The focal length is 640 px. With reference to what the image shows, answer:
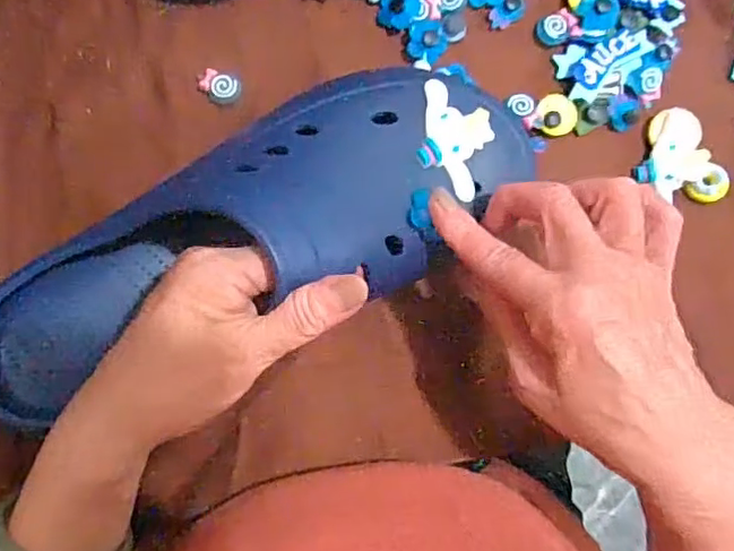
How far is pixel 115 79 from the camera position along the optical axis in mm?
358

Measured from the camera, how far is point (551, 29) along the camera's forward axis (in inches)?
15.69

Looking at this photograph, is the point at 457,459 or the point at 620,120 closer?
the point at 457,459

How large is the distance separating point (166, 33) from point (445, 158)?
18.0cm

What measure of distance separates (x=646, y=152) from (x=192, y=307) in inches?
11.68

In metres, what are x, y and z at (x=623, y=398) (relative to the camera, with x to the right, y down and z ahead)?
(0.100, 0.048, 0.261)

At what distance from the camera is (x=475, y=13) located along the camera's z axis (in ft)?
1.293

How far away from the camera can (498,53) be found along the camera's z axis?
0.396m

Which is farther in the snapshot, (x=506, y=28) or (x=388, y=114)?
(x=506, y=28)

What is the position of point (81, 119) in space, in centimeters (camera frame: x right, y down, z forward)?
(-16.2, -8.8, 35.3)

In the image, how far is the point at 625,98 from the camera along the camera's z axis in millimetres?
401

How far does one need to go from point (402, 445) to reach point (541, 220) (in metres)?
0.151

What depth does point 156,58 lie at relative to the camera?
0.361 m

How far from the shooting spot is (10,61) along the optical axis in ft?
1.136

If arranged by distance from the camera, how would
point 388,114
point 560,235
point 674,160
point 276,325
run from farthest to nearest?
point 674,160 → point 388,114 → point 560,235 → point 276,325

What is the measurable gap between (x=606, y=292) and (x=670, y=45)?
22.2 cm

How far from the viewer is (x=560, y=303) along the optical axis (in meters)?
0.268

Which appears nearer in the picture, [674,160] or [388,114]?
[388,114]

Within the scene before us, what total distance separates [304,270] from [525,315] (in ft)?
0.313

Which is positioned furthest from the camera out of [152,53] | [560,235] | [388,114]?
[152,53]

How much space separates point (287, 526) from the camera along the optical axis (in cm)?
29.1

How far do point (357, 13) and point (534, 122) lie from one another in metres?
0.124

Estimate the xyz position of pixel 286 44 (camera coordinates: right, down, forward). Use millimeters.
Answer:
(-48, -137, 377)
